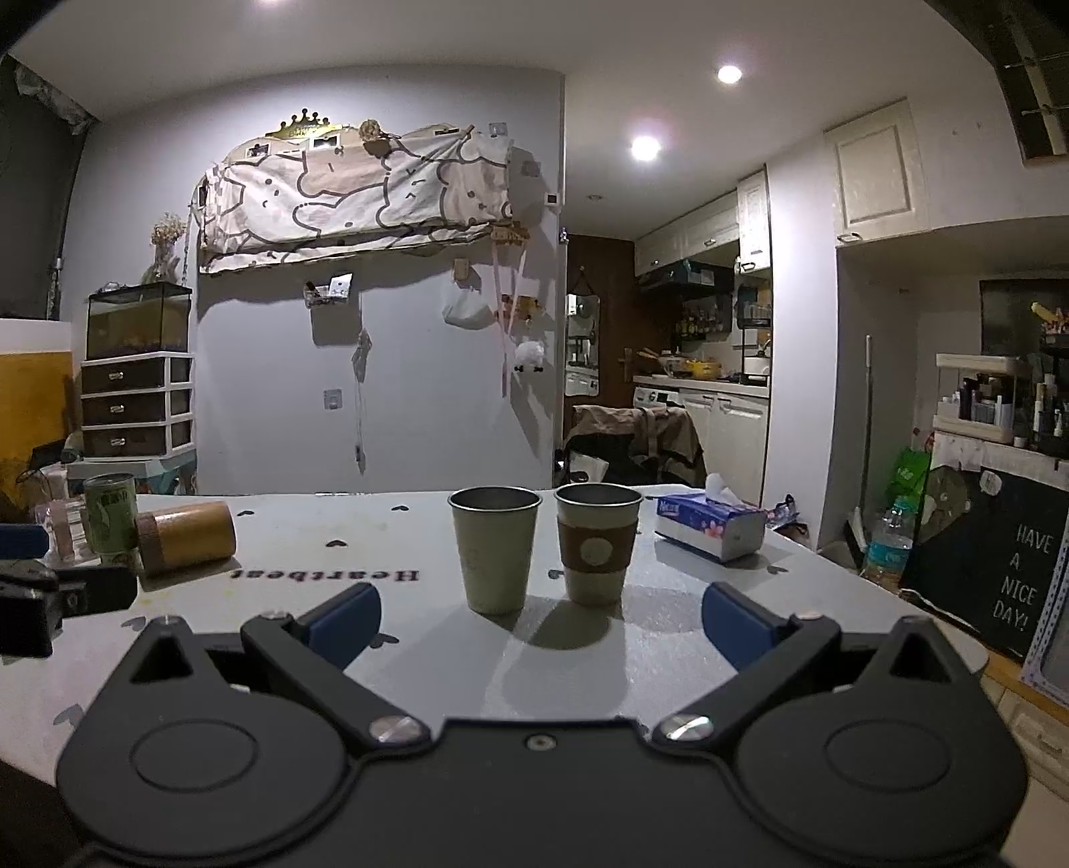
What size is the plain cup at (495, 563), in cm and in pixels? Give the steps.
Actual size ≈ 11.8 cm
Opposite edges: (495, 487), (495, 614)
Size in pixels = 614 - 487 = 127 px
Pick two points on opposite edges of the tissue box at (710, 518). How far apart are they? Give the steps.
Actual size ≈ 6.2 cm
Opposite edges: (701, 551), (716, 500)
Size in pixels = √((716 - 701)² + (551 - 500)²) = 53 px
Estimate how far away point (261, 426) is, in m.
1.286
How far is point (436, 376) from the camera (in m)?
1.372
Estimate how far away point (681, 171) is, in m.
2.068
